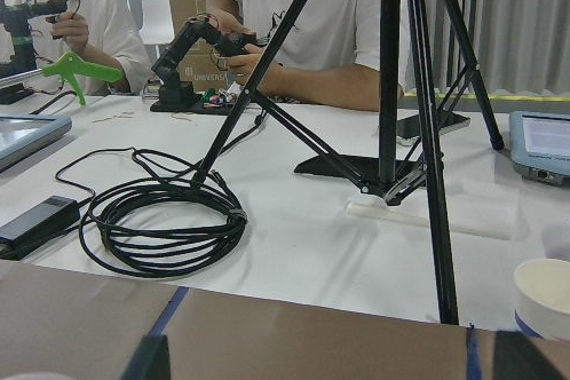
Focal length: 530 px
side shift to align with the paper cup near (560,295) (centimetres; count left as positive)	-21
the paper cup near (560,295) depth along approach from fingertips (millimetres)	266
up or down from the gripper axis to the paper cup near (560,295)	down
